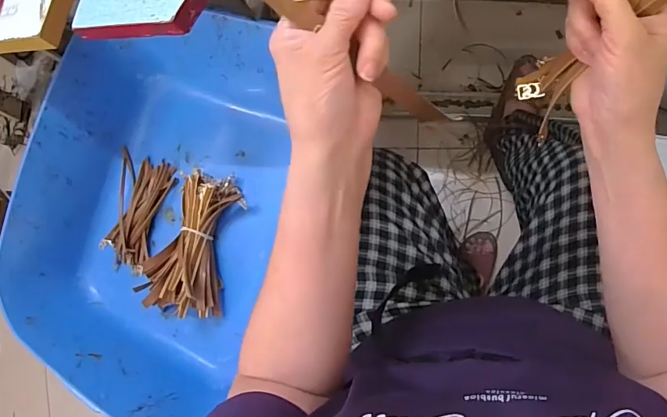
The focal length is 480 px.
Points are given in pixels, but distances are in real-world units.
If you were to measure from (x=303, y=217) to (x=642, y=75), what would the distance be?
0.729 feet

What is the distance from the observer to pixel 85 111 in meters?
0.73

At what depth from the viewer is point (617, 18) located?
0.682 feet

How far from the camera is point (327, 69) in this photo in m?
0.26

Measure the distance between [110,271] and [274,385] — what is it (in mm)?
561

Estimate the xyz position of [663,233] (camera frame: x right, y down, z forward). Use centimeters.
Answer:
(20.3, 2.4, 25.0)

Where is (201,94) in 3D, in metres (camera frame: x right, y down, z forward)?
(-0.223, -0.178, 0.760)

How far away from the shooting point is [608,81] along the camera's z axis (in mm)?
223

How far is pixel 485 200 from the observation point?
1.05 metres

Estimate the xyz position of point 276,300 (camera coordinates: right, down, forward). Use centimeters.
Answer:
(-4.2, 6.6, 34.0)

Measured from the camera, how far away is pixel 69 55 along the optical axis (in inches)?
26.84

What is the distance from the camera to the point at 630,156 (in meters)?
0.24

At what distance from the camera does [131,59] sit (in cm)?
75.8

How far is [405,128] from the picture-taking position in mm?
1148
